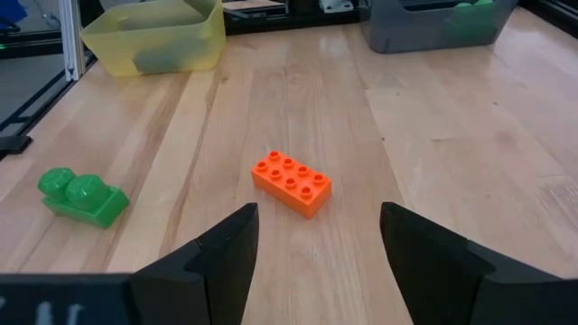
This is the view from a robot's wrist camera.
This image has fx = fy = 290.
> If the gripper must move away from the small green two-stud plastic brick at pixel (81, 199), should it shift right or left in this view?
right
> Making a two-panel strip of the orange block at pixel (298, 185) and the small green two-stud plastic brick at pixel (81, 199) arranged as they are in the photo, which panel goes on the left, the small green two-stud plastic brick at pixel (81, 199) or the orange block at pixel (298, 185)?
the small green two-stud plastic brick
